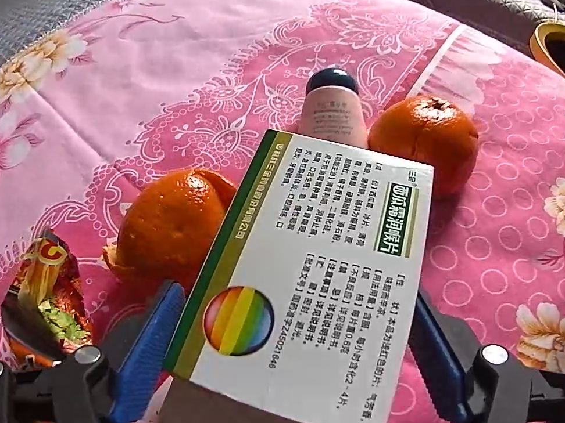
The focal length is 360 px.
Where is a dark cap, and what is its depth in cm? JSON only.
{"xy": [333, 78], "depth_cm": 20.5}
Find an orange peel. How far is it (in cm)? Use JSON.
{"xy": [171, 224], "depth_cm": 14.6}
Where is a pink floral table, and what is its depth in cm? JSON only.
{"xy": [555, 277], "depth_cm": 14.8}
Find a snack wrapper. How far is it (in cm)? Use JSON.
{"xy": [43, 300], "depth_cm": 11.2}
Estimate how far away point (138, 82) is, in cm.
25.8
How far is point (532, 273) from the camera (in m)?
0.152
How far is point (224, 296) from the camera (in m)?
0.099
